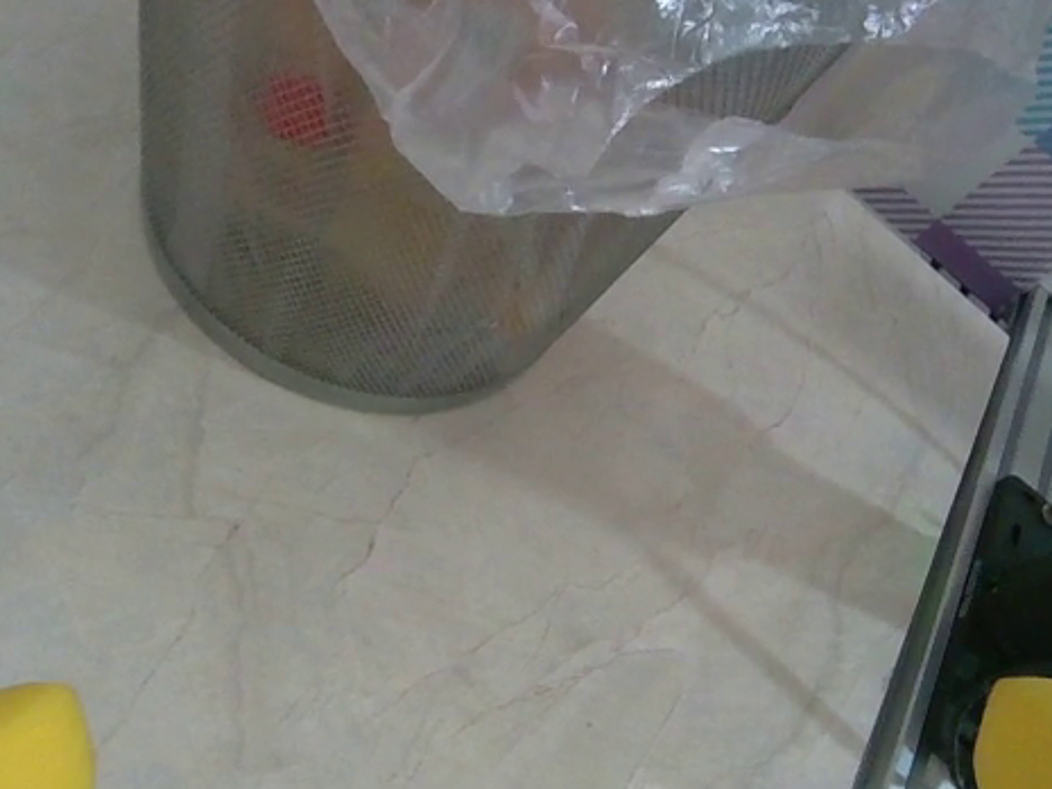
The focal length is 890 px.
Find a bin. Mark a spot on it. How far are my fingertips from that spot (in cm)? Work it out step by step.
Where the fingertips would meet: at (532, 730), depth: about 9.3 cm
Bin: at (308, 249), depth: about 30.9 cm
Forward = object depth - fingertip depth = 30.9 - 9.3 = 21.6 cm
Right of the fingertips: about -7.6 cm
Down from the fingertips: about -8.5 cm
Distance = sqrt(forward^2 + right^2 + down^2) = sqrt(21.6^2 + (-7.6)^2 + (-8.5)^2) = 24.4 cm
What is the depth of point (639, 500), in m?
0.429
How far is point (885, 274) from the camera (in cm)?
60.8
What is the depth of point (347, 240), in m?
0.303
